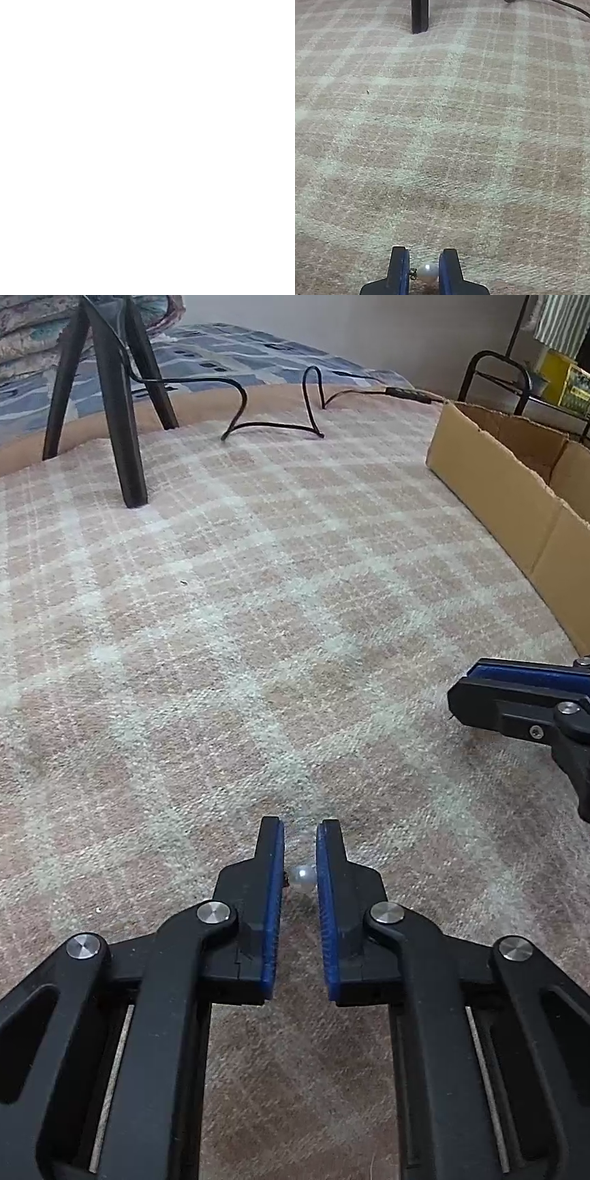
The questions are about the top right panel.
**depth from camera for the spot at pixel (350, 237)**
14.3 centimeters.

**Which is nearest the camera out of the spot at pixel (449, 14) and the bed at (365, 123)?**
The bed at (365, 123).

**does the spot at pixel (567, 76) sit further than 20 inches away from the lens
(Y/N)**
N.

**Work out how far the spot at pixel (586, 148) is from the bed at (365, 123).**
13.2 centimeters.

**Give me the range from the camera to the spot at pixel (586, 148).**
16.7 centimeters.

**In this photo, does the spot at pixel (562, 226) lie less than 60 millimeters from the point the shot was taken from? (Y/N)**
N.

